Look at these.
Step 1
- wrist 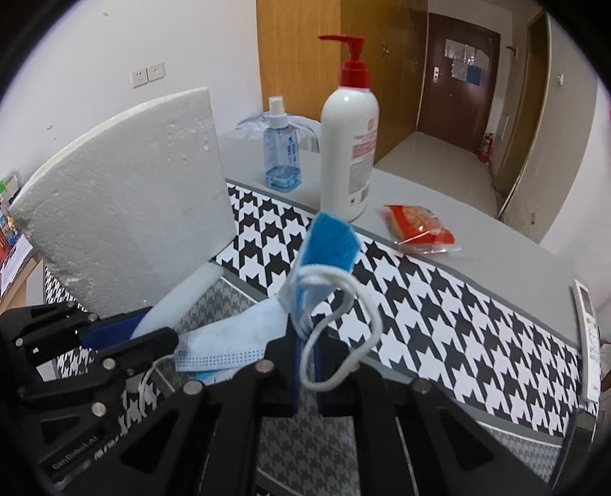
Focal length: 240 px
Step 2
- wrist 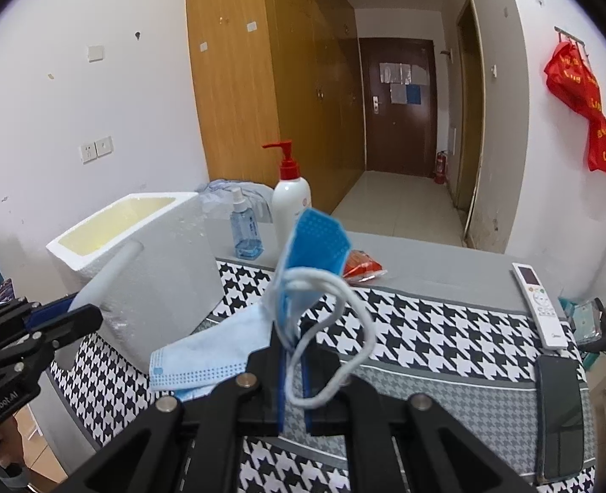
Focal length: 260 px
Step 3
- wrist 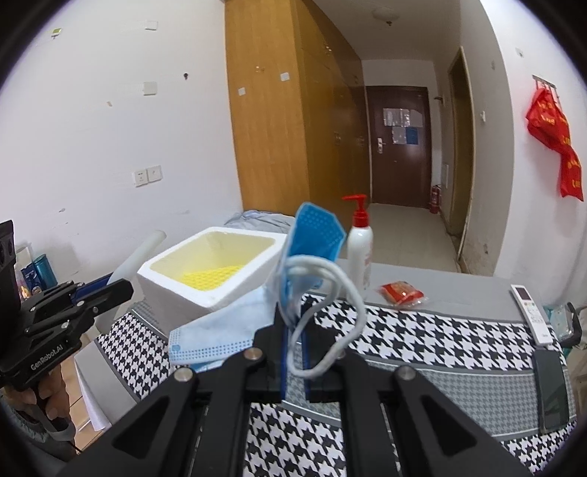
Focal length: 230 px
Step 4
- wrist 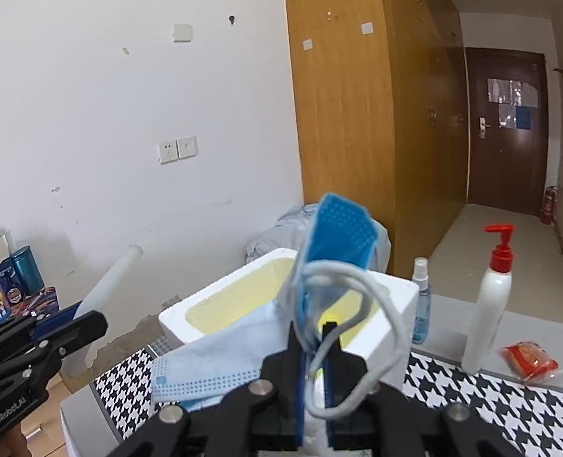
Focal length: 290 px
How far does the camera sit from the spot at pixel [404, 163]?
1396 millimeters
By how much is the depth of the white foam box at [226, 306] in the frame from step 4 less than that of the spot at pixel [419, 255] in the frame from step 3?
1718 millimeters
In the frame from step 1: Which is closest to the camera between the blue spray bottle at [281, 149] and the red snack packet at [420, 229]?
the red snack packet
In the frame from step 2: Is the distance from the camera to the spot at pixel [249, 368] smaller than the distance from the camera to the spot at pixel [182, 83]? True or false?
true
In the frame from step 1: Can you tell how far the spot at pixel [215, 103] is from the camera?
1069 millimeters
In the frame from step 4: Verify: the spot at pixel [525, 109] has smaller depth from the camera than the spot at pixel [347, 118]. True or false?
false
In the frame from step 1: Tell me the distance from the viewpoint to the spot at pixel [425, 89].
2353 millimeters
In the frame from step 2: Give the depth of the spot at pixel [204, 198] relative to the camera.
1498 millimeters
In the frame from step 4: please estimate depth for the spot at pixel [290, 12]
1367 millimeters
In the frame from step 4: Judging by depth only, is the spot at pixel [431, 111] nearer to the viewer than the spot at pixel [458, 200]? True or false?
true
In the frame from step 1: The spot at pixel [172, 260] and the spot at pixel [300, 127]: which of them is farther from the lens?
the spot at pixel [300, 127]
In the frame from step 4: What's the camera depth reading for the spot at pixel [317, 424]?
148 millimeters
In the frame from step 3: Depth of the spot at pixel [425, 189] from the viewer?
3248 millimeters
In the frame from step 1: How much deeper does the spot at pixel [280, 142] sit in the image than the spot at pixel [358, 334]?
91 millimeters
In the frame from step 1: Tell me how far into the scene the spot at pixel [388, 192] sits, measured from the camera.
305 millimeters
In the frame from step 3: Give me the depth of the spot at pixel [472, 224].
1501 millimeters
